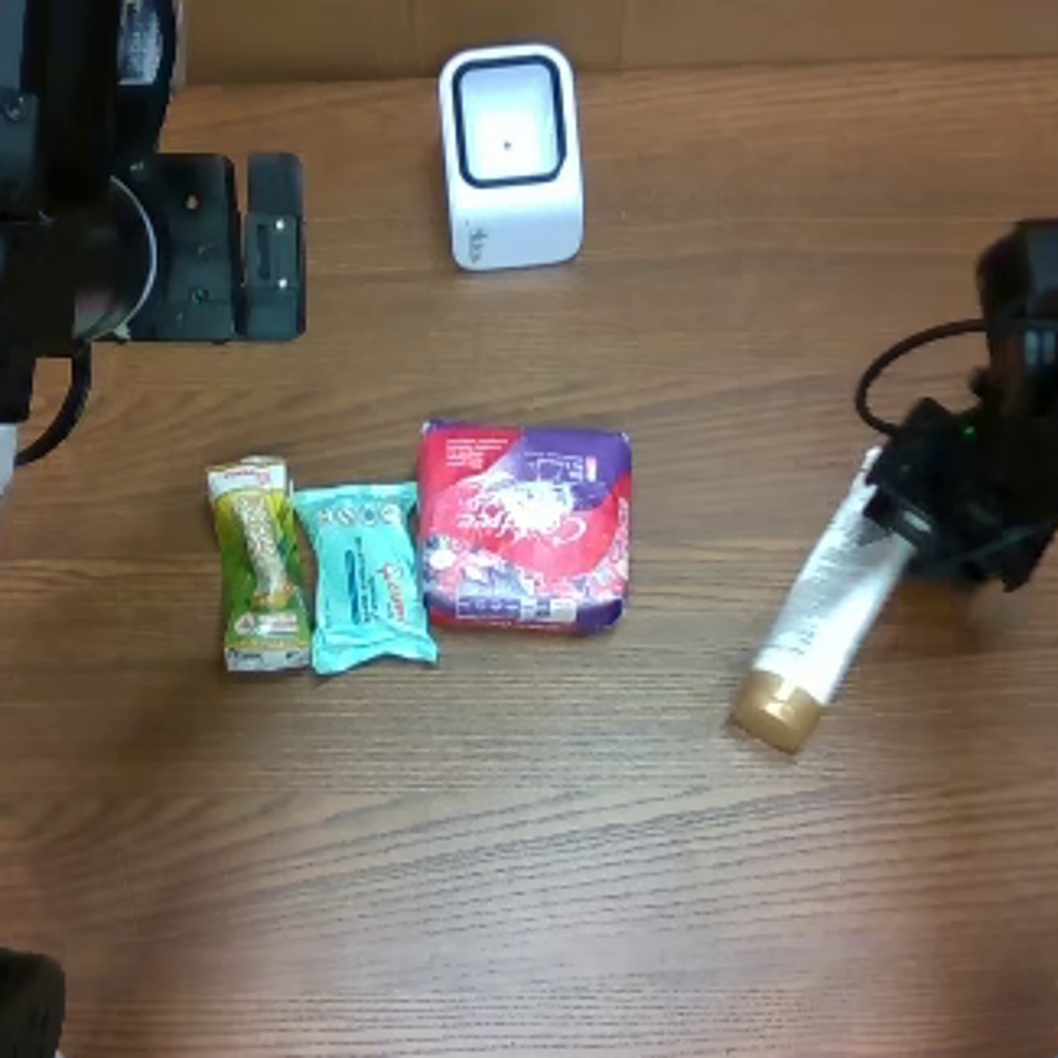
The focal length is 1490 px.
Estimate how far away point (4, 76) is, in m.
0.40
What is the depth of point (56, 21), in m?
0.42
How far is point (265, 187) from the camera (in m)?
0.55
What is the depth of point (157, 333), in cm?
54.0
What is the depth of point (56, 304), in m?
0.41
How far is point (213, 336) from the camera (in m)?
0.54
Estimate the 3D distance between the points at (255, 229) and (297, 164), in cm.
2.8
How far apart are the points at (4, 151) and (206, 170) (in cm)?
12.6
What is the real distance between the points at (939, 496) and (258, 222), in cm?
42.4
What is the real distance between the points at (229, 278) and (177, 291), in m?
0.02
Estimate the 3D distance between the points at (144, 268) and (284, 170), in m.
0.08
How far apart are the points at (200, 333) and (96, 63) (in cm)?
12.4
